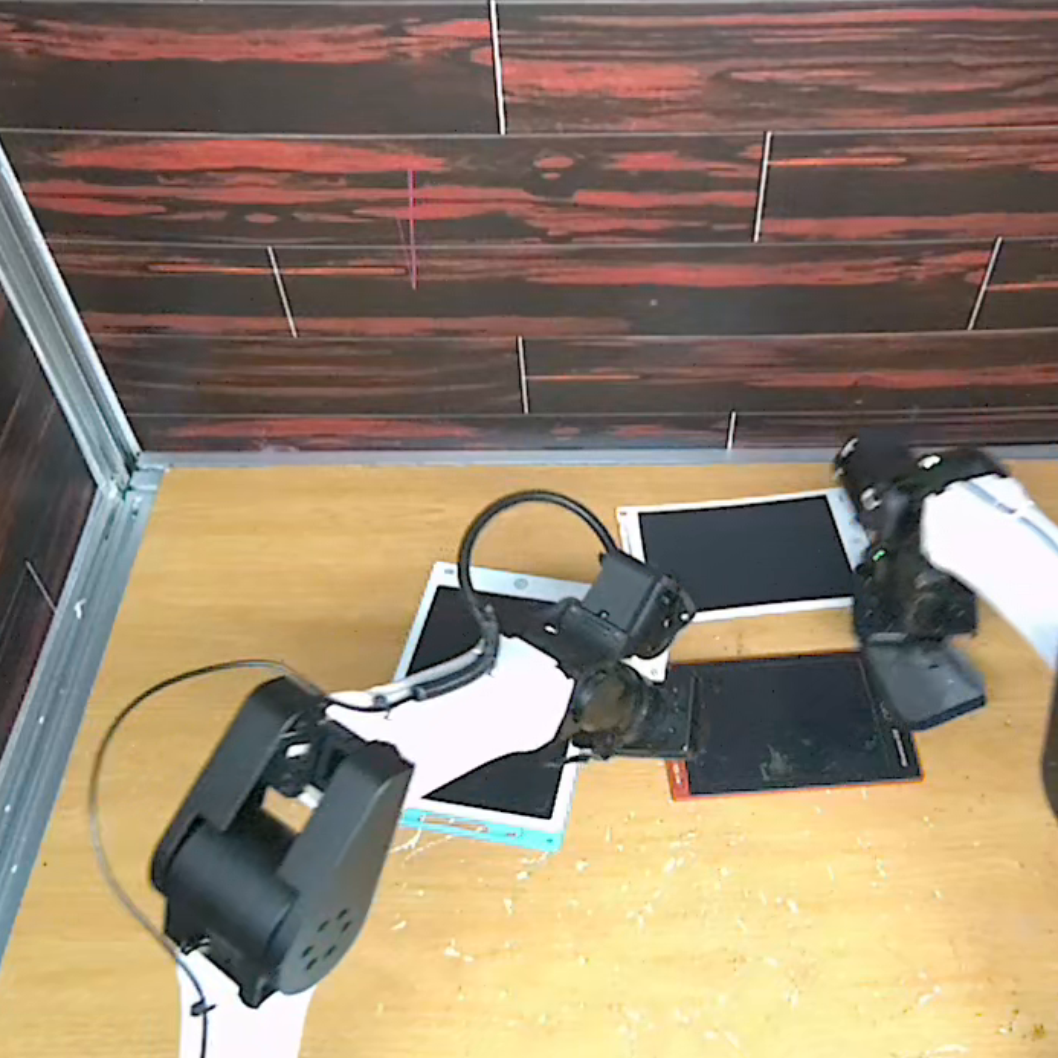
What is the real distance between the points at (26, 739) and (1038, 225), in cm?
106.1
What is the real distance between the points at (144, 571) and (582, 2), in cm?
69.1
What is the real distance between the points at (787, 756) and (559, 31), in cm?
63.0
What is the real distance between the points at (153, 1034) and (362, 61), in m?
0.78
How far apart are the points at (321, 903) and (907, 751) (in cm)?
62.8
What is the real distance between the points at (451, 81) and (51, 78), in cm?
33.0
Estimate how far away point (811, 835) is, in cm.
95.0
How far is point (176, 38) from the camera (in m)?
0.89
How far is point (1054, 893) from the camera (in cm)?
91.5
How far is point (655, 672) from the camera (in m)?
0.88
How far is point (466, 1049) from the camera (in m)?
0.84
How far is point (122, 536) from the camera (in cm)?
119.1
